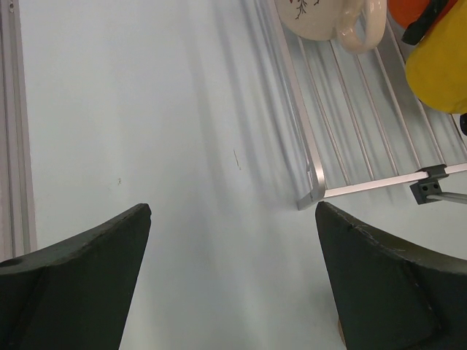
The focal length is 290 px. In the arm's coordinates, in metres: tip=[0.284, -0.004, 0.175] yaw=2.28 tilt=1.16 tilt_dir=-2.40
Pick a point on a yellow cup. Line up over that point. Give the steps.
Yellow cup: pixel (436, 63)
Where the gripper would land: (246, 234)
Offset right in the image ~ 0.176 m
Offset up in the image ~ 0.140 m
Image right, in the arm's axes = (cos(yaw), sin(yaw)) = (cos(2.28), sin(2.28)) = (-0.651, 0.759)
Image up, in the arm's axes = (-sin(yaw), cos(yaw)) = (-0.759, -0.651)
Move = offset right * image right + offset up * image up = 0.176 * (-0.651, 0.759) + 0.140 * (-0.759, -0.651) = (-0.221, 0.042) m
New position = tip + move = (0.284, -0.004) + (-0.221, 0.042) = (0.063, 0.038) m
Distance to move = sqrt((-0.221)**2 + 0.042**2) = 0.225 m
Lined up already (within 0.02 m)? 0.225 >= 0.02, so no
